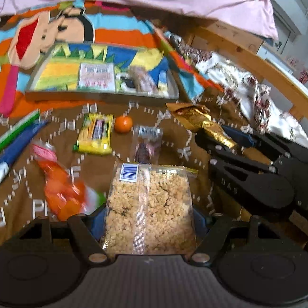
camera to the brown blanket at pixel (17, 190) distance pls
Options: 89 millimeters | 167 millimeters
167 millimeters
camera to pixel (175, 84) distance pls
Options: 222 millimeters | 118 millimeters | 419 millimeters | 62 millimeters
419 millimeters
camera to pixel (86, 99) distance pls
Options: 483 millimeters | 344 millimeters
344 millimeters
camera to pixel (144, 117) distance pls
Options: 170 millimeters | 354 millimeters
354 millimeters
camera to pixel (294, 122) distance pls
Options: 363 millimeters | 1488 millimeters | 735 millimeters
363 millimeters
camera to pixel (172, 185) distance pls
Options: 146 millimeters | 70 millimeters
146 millimeters
